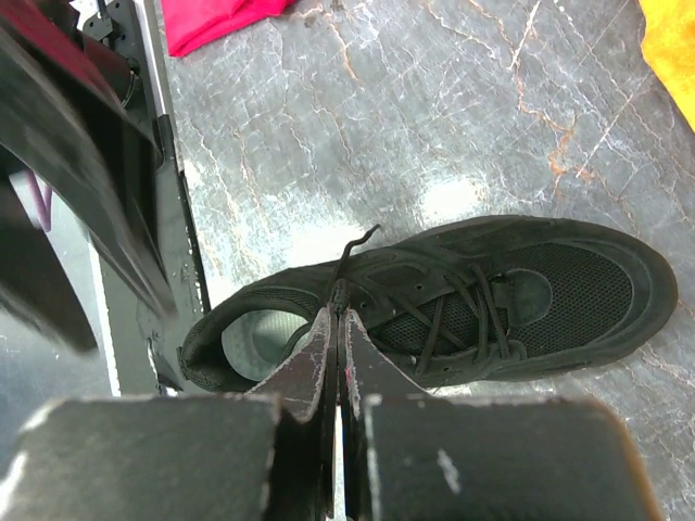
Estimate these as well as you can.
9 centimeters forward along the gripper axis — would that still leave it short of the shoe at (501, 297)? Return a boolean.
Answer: False
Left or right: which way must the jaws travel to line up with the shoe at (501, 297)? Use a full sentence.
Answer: For alignment with the shoe at (501, 297), the direction of travel is right.
